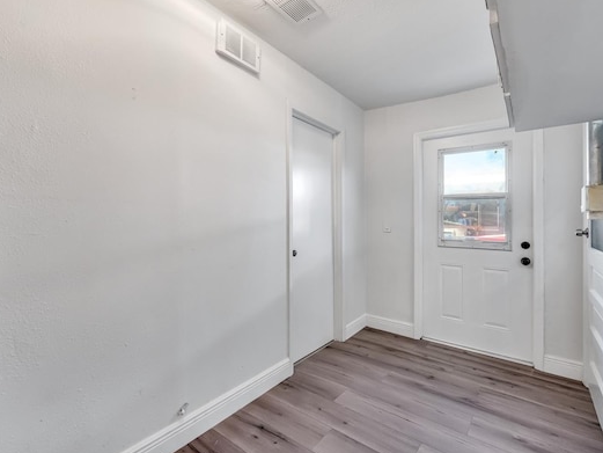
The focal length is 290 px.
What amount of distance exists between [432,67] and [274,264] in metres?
2.01

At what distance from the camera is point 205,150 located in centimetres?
175

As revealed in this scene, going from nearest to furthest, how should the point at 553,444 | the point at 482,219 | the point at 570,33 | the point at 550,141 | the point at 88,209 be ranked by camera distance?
the point at 570,33
the point at 88,209
the point at 553,444
the point at 550,141
the point at 482,219

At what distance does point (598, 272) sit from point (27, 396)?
284cm

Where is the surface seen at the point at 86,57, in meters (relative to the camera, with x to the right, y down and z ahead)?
(-0.93, -0.73, 1.29)

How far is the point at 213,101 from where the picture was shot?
1.78m

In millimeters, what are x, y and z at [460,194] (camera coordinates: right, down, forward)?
(1550, -317, 2829)

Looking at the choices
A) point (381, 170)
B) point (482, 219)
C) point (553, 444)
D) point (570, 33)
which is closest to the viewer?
point (570, 33)

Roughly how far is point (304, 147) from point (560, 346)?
265 cm

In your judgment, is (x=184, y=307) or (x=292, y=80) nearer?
(x=184, y=307)

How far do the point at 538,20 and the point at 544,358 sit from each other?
107 inches

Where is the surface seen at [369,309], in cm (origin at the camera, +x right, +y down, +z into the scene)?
(79, 95, 336)

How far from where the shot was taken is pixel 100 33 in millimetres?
1326

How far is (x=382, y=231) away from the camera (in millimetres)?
3268

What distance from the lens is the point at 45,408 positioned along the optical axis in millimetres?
1193

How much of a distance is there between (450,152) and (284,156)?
1740mm

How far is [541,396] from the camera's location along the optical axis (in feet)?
6.62

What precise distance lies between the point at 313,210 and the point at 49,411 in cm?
213

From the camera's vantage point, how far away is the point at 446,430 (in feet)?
5.65

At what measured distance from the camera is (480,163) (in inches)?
108

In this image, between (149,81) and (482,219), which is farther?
(482,219)

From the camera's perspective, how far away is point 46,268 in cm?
119

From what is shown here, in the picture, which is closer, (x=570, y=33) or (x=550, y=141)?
(x=570, y=33)
